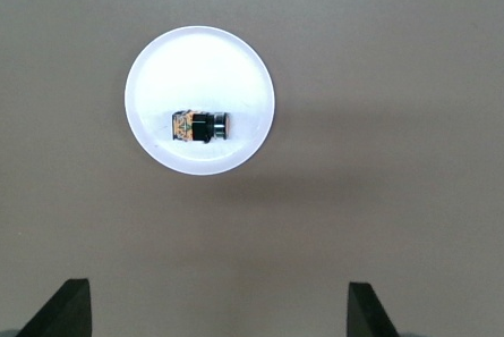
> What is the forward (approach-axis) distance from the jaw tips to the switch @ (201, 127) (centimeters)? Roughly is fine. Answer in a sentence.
The gripper's remaining advance to be level with the switch @ (201, 127) is 38 cm.
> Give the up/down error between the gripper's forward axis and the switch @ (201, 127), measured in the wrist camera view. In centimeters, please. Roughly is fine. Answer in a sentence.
For the arm to point straight at the switch @ (201, 127), its up/down shift in the gripper's own frame is 2 cm up.
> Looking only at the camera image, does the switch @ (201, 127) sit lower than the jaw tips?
No.
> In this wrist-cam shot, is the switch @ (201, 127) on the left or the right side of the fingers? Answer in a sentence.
To grasp the switch @ (201, 127), the jaws have to slide left.
